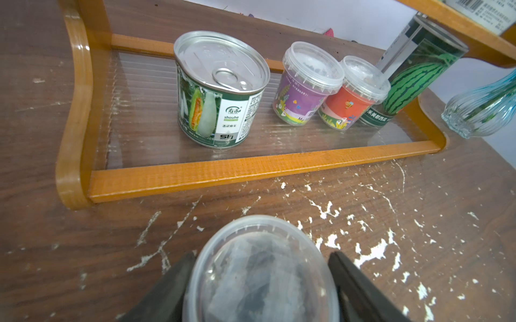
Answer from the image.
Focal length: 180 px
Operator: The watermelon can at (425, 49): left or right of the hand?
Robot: right
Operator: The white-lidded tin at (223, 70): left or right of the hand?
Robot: left
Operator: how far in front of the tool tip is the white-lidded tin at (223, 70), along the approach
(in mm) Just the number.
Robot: 92
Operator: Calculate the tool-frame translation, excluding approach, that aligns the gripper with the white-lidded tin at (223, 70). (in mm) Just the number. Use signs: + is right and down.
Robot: [-29, -82]
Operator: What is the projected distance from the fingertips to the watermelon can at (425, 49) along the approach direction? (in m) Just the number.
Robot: 0.179
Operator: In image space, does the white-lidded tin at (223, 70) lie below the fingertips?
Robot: no
